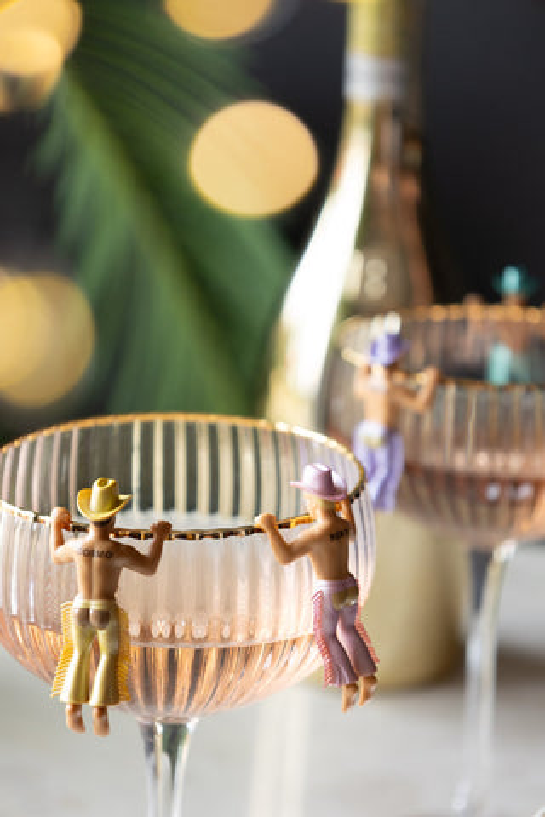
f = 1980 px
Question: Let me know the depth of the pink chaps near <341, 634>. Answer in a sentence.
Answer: From where the picture was taken, the pink chaps near <341, 634> is about 49.8 cm away.

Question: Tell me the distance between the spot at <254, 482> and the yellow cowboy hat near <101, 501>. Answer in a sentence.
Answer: Measured point to point, the spot at <254, 482> and the yellow cowboy hat near <101, 501> are 12.0 cm apart.

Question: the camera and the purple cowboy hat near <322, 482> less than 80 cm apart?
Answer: Yep

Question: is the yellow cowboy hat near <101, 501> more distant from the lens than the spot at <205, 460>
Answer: Nope

